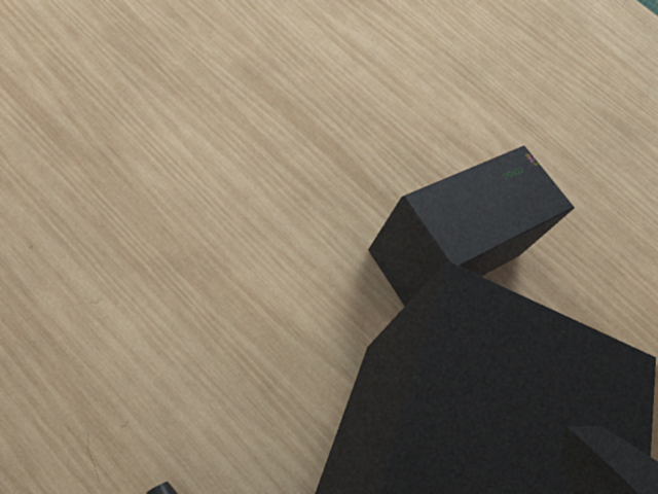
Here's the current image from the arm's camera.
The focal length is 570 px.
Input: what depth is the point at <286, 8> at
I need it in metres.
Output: 0.339 m
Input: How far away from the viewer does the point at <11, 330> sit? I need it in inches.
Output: 8.6 in
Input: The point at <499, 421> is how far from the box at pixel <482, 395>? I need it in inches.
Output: 0.3 in
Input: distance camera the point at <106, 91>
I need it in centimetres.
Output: 28.1 cm
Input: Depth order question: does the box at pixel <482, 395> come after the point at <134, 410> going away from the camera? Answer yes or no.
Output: No
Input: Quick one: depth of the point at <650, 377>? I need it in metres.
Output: 0.172 m
